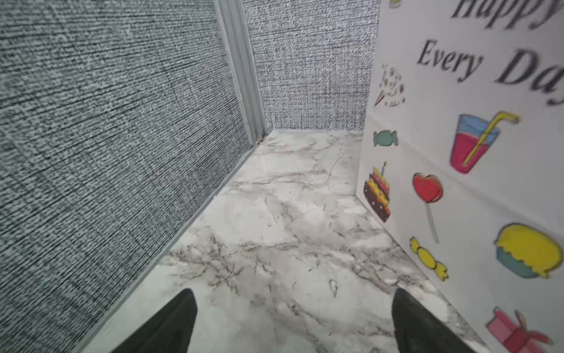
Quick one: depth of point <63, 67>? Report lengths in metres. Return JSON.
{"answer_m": 0.229}

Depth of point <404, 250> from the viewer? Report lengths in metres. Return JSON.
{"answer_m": 0.206}

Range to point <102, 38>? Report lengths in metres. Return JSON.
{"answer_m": 0.258}

